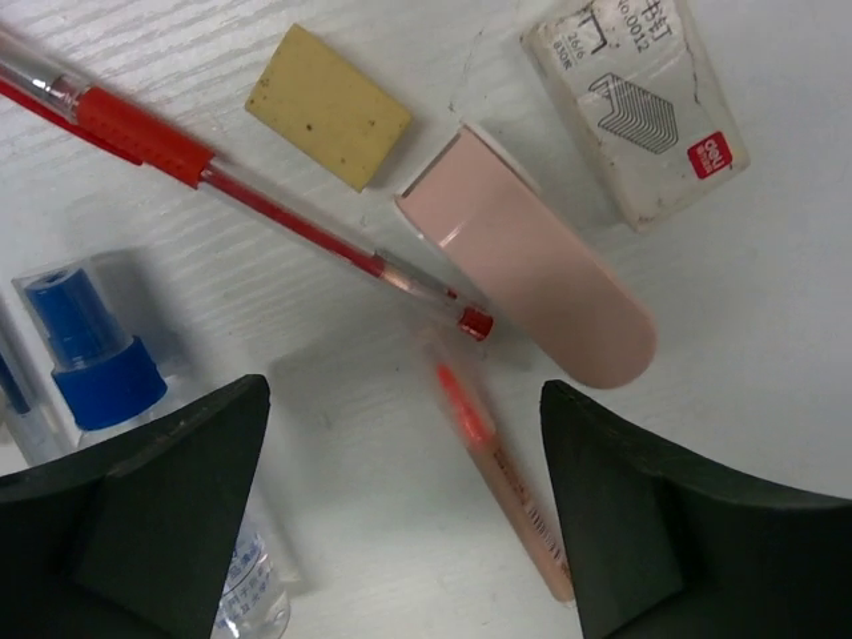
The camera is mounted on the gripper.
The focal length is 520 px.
In this image, the white boxed eraser at (626, 69) sits on the gripper's right.
The left-right offset of the red pen at (60, 96) with respect to the end effector is 7.6 cm to the left.
To be level with the red pen at (60, 96), the gripper must still advance 3.2 cm.
In the gripper's forward direction, the gap from the tips to the white boxed eraser at (626, 69) measures 3.2 cm.
